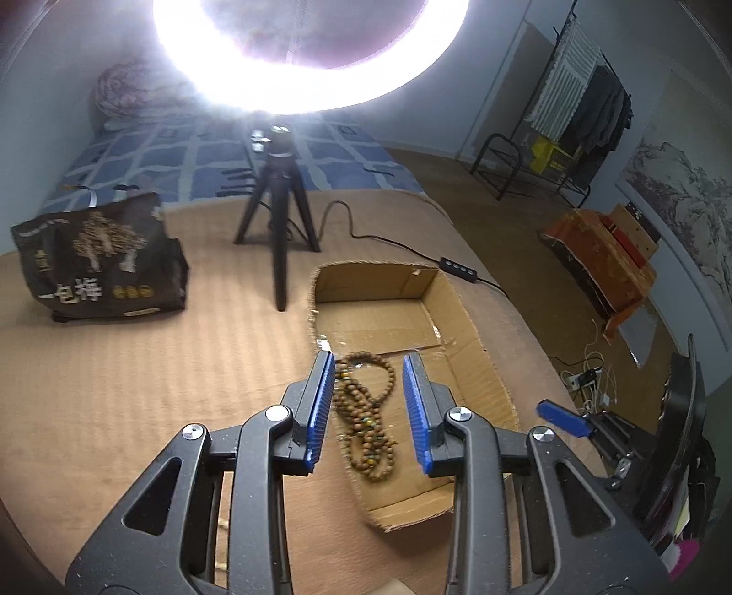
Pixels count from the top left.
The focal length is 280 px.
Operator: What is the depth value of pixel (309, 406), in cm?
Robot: I'd say 8.1 cm.
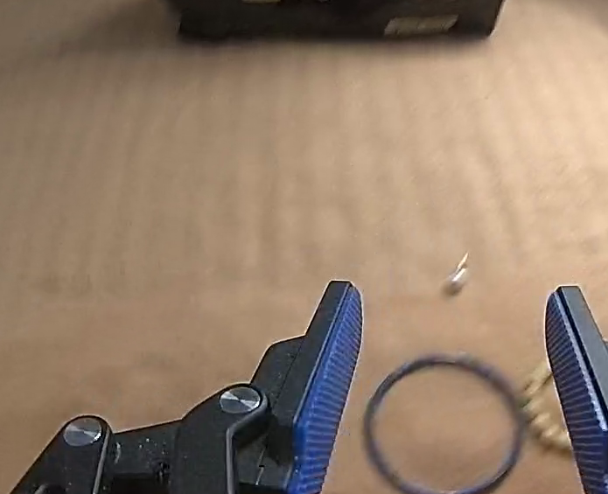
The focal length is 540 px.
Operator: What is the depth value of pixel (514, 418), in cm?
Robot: I'd say 22.8 cm.
